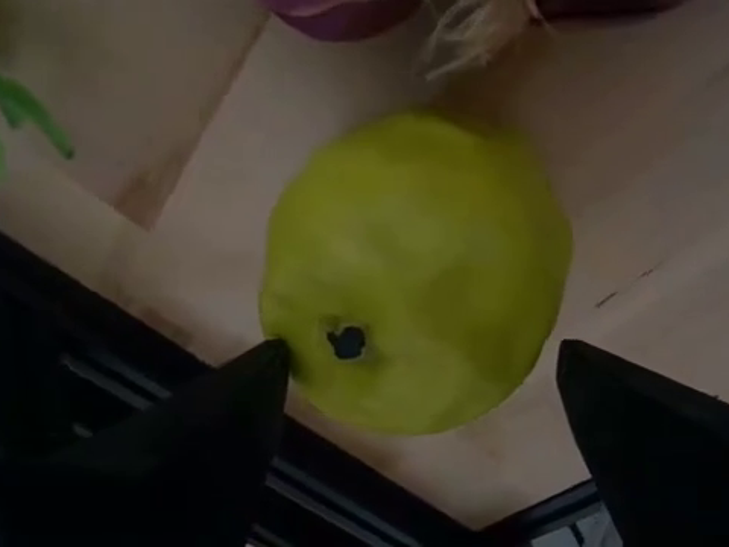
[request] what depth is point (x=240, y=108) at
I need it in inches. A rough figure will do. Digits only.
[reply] 6
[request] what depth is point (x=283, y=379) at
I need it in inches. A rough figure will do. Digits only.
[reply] 4
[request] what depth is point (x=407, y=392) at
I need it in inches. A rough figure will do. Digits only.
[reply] 4
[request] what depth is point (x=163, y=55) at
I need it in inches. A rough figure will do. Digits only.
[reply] 6
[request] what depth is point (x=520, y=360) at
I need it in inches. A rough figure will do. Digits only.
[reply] 4
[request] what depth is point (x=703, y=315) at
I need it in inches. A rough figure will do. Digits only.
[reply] 6
